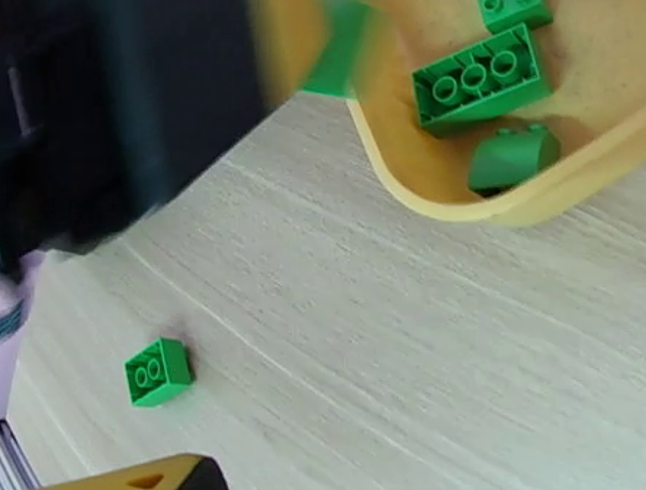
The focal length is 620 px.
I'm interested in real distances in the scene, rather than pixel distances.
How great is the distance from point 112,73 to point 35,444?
0.545 meters

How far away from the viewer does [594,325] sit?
9.40 inches

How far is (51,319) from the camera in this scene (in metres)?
0.537

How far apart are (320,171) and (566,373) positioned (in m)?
0.181

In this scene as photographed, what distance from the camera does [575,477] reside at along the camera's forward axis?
23.0 centimetres

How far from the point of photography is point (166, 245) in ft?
1.423

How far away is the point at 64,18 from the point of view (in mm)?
104

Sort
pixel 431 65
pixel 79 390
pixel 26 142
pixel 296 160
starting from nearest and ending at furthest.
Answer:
pixel 26 142 → pixel 431 65 → pixel 296 160 → pixel 79 390

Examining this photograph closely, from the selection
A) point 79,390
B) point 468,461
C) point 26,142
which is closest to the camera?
point 26,142

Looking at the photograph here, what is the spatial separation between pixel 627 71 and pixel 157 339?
0.315 meters

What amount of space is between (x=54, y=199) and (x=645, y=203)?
0.226 meters

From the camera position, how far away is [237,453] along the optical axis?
35.3 centimetres

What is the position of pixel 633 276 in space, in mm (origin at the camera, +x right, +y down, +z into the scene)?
(128, 15, 231)

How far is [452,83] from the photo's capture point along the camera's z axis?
282 millimetres

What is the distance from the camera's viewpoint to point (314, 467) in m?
0.316

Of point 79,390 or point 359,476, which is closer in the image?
point 359,476

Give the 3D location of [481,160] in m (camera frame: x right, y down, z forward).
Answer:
(0.067, -0.036, 0.254)

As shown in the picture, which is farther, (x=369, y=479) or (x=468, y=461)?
(x=369, y=479)

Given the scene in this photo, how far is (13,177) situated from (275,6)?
6.7cm

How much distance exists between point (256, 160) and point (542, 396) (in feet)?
0.757

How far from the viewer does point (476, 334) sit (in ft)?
0.895

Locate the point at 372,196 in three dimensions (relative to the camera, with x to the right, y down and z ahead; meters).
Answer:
(0.026, -0.026, 0.326)

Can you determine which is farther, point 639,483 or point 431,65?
point 431,65
